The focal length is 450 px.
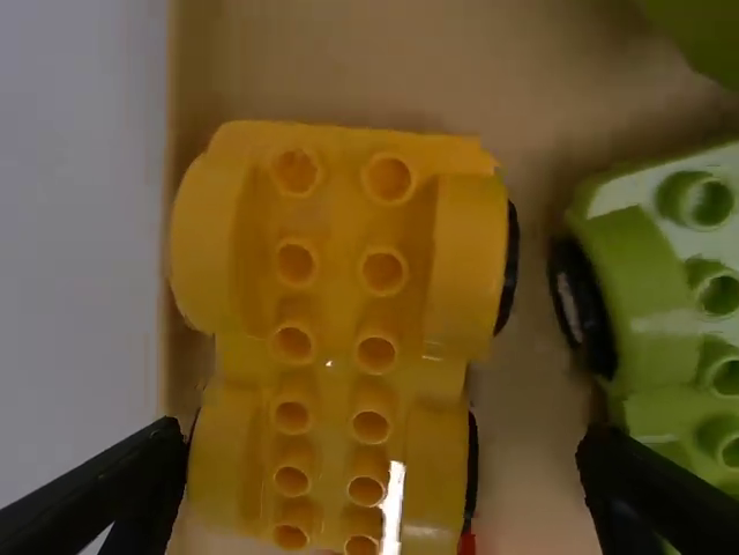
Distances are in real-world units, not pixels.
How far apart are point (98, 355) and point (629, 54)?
0.15 m

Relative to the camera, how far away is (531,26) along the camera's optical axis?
0.09 metres

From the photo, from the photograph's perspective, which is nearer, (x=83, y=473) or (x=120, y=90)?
(x=83, y=473)

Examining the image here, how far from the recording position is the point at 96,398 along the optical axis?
0.417 ft

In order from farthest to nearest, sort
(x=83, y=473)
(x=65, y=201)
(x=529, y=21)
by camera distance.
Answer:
(x=65, y=201), (x=529, y=21), (x=83, y=473)

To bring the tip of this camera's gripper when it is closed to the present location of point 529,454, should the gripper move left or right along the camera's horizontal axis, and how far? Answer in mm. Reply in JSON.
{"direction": "right", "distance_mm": 38}

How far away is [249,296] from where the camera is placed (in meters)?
0.08

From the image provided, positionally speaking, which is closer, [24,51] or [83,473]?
[83,473]

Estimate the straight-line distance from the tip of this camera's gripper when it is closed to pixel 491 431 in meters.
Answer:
0.04

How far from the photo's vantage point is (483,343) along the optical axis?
0.253 ft

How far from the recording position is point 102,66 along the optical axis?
0.327ft

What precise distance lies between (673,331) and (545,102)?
0.166 ft

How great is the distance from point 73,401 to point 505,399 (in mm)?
121

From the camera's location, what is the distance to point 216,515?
0.292ft

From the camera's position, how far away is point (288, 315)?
0.08 m

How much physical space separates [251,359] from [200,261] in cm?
2.4

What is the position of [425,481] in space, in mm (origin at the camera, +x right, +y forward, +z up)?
(9, 85, -38)

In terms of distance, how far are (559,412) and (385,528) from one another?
0.169 feet

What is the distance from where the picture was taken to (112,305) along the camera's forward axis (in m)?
0.12

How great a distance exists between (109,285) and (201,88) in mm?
56

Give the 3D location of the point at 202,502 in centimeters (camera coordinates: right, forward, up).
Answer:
(-3.5, 8.9, -4.4)

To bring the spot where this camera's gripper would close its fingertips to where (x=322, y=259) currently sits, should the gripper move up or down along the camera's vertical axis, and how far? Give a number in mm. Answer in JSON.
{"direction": "up", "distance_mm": 38}

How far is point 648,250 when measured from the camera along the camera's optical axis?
0.08m

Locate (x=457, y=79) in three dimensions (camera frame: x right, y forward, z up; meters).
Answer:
(0.016, 0.093, 0.042)

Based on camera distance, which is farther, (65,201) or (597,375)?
(65,201)

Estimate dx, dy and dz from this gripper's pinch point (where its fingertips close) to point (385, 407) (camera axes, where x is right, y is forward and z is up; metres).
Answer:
(0.001, -0.009, 0.011)

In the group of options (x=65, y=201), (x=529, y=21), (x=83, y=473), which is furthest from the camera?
(x=65, y=201)
